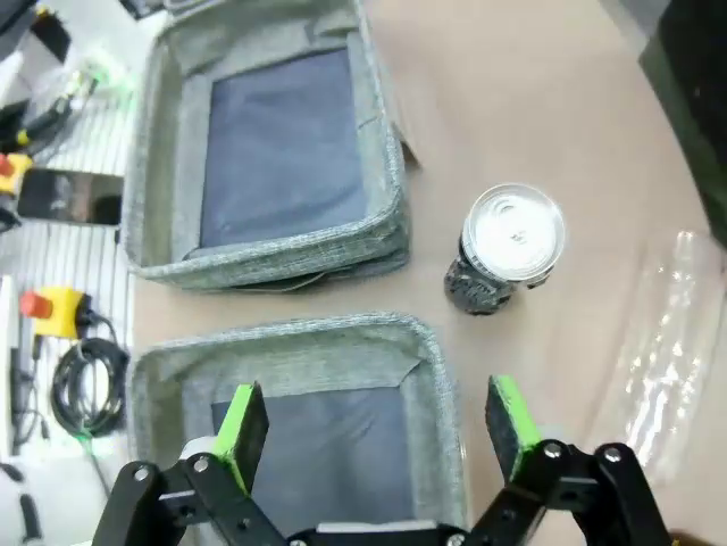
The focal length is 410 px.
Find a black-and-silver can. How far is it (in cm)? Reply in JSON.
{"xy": [514, 232], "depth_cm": 20.8}
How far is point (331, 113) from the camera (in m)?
0.385
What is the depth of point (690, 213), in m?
0.319
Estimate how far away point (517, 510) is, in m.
0.078
